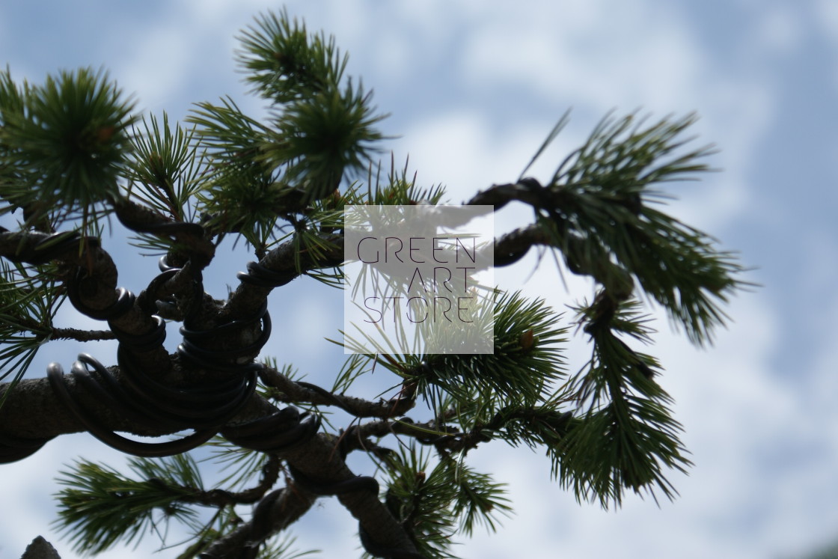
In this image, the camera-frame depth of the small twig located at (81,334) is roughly 54.5 cm.
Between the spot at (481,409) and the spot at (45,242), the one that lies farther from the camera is the spot at (481,409).
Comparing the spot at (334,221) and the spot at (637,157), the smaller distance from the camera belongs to the spot at (637,157).
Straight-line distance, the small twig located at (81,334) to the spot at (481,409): 19.8 cm.
